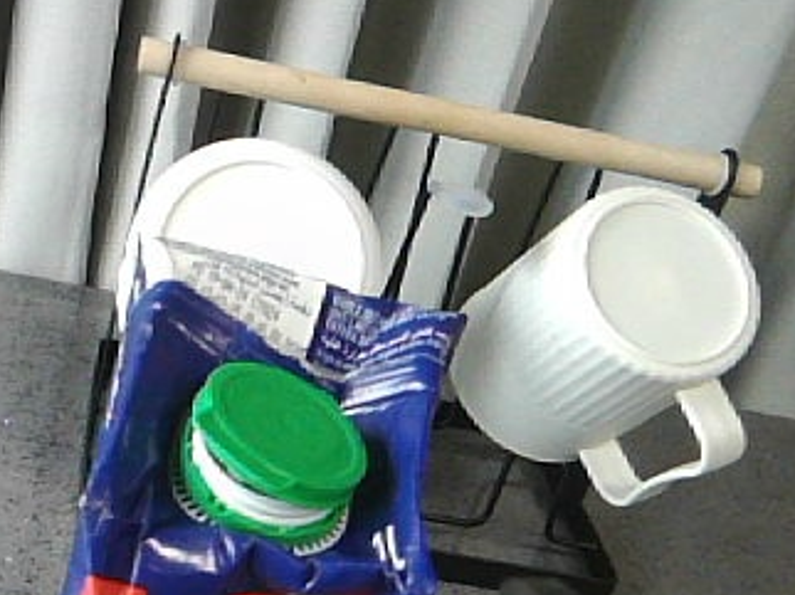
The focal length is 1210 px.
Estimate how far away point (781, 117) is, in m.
0.66
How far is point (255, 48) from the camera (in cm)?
62.0
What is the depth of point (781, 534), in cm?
59.5
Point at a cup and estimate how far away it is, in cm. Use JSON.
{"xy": [625, 314], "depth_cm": 41.8}
